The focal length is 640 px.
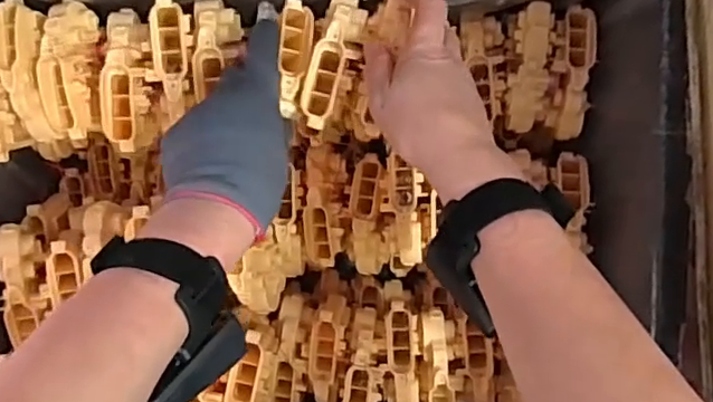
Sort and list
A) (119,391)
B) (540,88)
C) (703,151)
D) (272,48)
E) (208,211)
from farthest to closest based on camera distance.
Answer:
1. (540,88)
2. (272,48)
3. (703,151)
4. (208,211)
5. (119,391)

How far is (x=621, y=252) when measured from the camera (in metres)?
0.494

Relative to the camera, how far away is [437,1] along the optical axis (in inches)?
16.87

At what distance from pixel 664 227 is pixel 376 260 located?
23.0 cm

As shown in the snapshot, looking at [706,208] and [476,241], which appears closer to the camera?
[476,241]

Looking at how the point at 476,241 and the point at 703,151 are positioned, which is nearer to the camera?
the point at 476,241

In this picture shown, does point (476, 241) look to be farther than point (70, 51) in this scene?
No

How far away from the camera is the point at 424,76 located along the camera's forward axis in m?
0.389

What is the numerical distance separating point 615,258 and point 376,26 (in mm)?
254

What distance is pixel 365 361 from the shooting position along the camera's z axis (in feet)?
1.759

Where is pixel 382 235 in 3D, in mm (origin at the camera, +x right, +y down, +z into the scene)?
(22, 30, 565)

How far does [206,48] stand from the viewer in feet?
1.481

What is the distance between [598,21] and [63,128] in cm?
41.9

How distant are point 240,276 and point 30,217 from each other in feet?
0.614

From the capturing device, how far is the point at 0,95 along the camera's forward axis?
0.458 metres

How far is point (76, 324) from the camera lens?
0.278 metres

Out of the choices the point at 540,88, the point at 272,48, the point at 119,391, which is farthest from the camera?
the point at 540,88

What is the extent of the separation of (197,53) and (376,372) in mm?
296

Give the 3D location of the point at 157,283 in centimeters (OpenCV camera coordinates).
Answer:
(-9.6, 4.0, 30.2)

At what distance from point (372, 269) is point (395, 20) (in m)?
0.217

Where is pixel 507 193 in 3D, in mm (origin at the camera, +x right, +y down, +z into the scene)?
(81, -4, 350)

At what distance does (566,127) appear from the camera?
538 mm

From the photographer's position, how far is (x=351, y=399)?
21.88 inches
